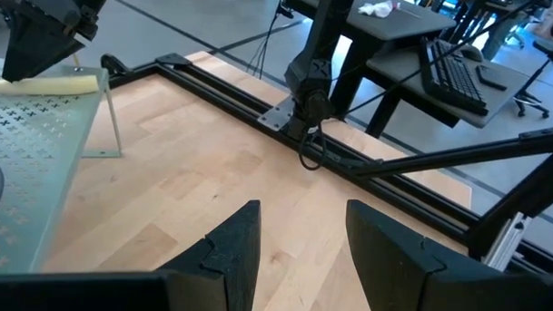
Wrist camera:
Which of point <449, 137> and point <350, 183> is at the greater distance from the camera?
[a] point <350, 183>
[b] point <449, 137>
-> b
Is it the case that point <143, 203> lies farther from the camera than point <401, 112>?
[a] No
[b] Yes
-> a
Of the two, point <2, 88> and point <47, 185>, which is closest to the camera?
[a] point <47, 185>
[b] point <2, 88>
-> a
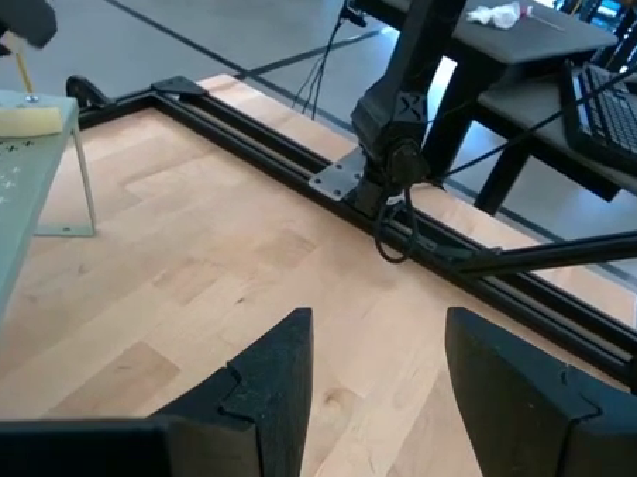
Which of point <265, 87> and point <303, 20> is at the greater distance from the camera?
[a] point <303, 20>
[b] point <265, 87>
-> a
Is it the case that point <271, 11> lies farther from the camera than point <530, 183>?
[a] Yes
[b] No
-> a
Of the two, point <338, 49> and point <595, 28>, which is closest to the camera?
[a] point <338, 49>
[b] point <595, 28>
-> b
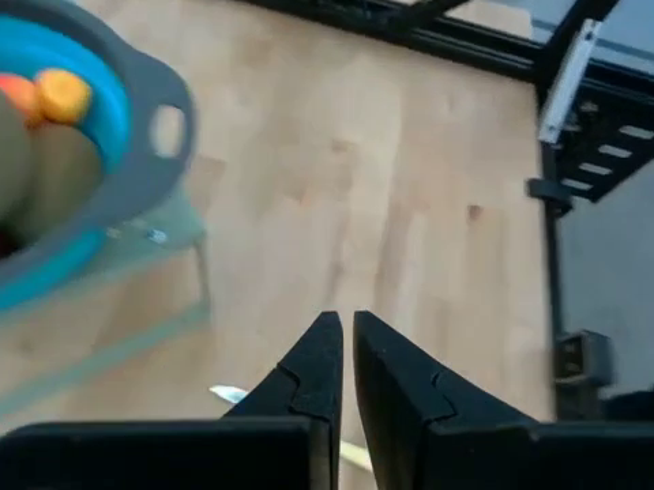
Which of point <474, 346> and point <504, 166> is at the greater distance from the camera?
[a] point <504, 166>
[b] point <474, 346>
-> a
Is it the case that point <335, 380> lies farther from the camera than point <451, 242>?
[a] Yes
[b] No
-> b
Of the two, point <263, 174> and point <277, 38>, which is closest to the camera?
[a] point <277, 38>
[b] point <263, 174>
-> b
